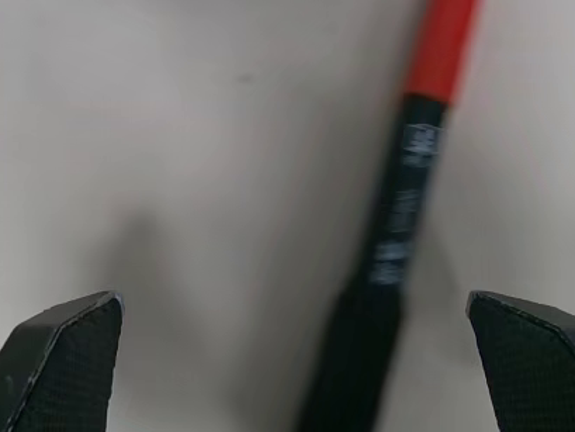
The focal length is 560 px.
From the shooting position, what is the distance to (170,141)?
0.115 metres

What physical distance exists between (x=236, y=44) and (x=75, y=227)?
51 mm

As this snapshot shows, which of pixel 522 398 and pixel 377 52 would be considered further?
pixel 377 52

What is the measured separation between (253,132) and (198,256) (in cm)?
2.8

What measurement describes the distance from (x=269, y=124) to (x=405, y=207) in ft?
0.106

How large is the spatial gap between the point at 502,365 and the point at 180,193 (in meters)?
0.068

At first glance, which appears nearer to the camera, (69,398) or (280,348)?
(69,398)

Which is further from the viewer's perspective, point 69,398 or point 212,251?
point 212,251

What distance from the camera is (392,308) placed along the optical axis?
10.7 centimetres

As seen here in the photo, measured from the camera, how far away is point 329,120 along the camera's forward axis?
118mm

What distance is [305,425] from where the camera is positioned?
10.5cm

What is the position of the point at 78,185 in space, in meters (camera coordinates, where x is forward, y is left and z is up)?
(0.113, 0.043, 0.006)

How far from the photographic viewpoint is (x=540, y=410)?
79mm

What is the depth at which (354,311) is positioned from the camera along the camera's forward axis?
0.352ft

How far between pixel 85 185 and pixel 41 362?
0.055 m

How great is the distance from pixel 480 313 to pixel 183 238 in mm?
58

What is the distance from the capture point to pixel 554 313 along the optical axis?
0.277 feet

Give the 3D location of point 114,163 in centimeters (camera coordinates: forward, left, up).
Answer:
(11.4, 3.6, 1.1)

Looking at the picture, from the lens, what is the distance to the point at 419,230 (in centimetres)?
11.5

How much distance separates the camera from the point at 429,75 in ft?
0.374

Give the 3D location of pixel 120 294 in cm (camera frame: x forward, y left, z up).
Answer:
(10.7, 3.3, -1.6)
